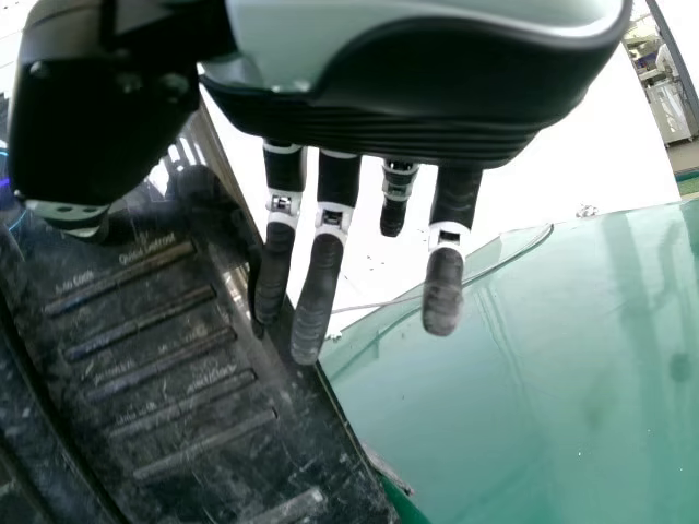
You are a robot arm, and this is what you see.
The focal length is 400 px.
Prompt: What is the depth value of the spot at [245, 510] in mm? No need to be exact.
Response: roughly 129 millimetres

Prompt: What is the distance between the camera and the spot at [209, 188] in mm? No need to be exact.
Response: roughly 142 millimetres

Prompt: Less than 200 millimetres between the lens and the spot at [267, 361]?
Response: yes

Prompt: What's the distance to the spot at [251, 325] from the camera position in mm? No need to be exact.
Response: roughly 142 millimetres

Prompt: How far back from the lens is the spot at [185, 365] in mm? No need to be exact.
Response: roughly 131 millimetres

